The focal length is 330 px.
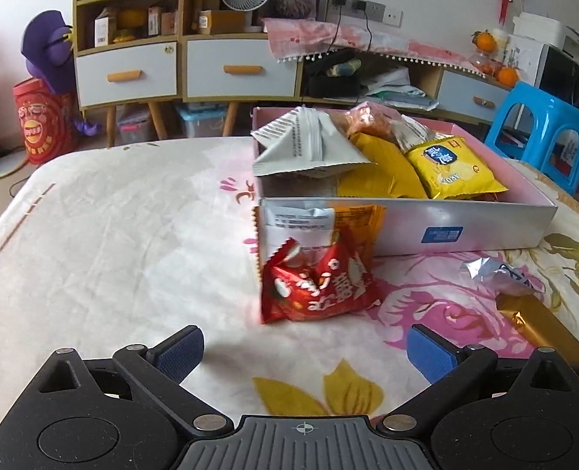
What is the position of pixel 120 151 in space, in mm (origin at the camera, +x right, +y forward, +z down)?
(-195, 331, -98)

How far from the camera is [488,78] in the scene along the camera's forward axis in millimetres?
1043

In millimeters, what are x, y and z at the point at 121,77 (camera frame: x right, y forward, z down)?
(-549, 861, -514)

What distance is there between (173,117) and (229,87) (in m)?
0.264

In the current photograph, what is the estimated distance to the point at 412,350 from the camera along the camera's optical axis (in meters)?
0.130

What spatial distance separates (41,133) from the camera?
941 mm

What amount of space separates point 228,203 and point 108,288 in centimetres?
11.8

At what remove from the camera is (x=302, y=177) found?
217mm

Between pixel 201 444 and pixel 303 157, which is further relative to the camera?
pixel 303 157

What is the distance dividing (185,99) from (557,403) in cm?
112.6

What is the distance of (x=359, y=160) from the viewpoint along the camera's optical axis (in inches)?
8.17

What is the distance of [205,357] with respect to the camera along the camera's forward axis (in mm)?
150

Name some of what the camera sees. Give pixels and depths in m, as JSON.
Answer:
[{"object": "gold bar pack", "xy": [541, 327], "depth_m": 0.152}, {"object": "white cardboard box", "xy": [471, 227], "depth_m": 0.208}, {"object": "red snack bag", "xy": [319, 284], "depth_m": 0.161}, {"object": "blue stool", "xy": [541, 132], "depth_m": 0.814}, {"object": "small silver-blue pack", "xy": [497, 273], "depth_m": 0.166}]

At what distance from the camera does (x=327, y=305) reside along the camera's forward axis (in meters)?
0.160

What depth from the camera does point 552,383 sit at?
0.203ft

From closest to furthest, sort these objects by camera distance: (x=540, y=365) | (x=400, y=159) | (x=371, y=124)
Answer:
1. (x=540, y=365)
2. (x=400, y=159)
3. (x=371, y=124)

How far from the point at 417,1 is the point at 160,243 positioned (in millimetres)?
1467

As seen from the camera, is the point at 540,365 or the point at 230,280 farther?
the point at 230,280
